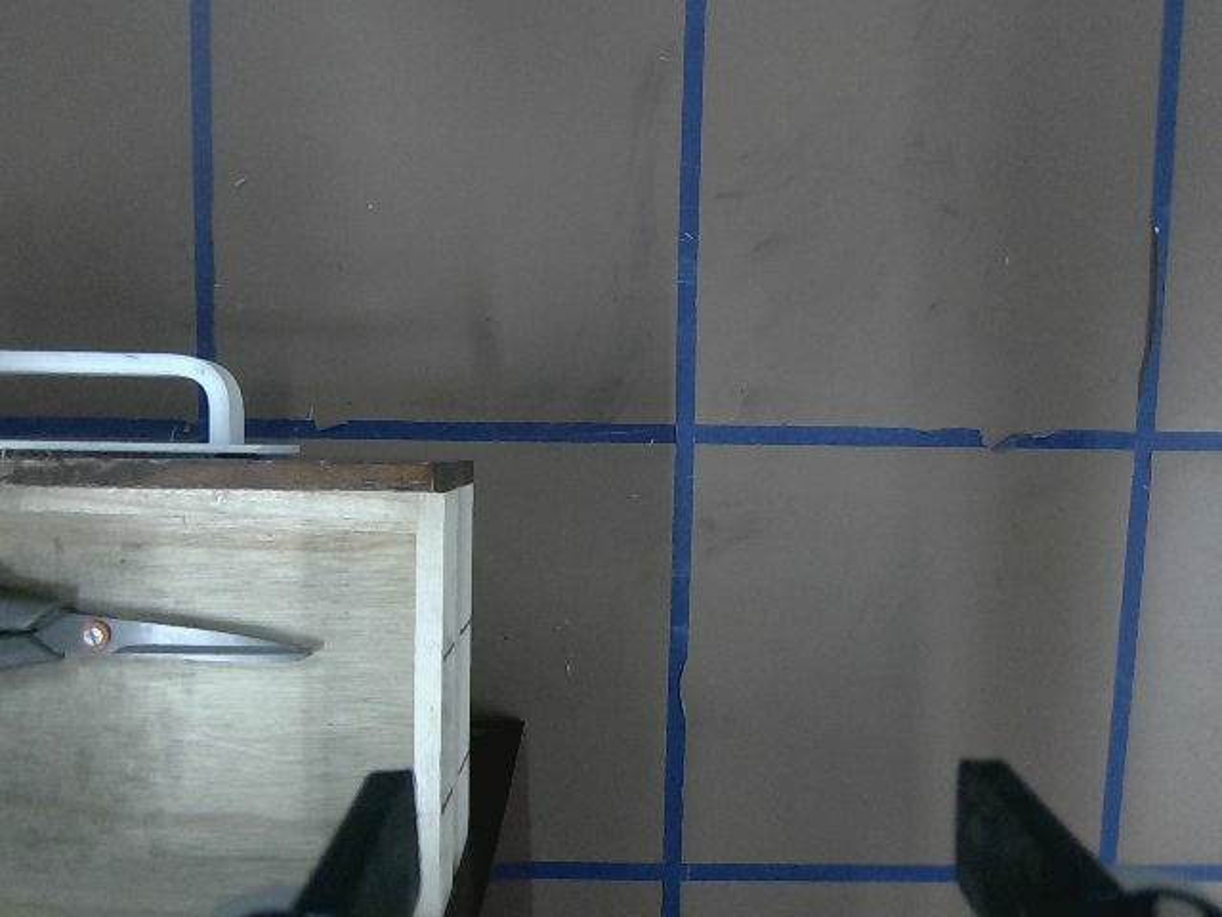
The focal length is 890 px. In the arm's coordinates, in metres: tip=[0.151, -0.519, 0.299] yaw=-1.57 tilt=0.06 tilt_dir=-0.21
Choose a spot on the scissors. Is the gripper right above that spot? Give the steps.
Scissors: pixel (44, 629)
Spot straight below the gripper: (636, 544)
Error right in the image ≈ -0.228 m
Error up in the image ≈ -0.009 m
Image right, in the arm's axes = (cos(yaw), sin(yaw)) = (cos(-1.57), sin(-1.57)) = (0.001, -1.000)
Image up, in the arm's axes = (-sin(yaw), cos(yaw)) = (1.000, 0.001)
Move = error right · image right + error up · image up = -0.228 · (0.001, -1.000) + (-0.009) · (1.000, 0.001) = (-0.009, 0.228) m
Target = tip + move = (0.151, -0.519) + (-0.009, 0.228) = (0.142, -0.291) m
Distance to move = √((-0.009)² + 0.228²) = 0.228 m
Lined up (within 0.02 m)? 0.228 ≥ 0.02, so no
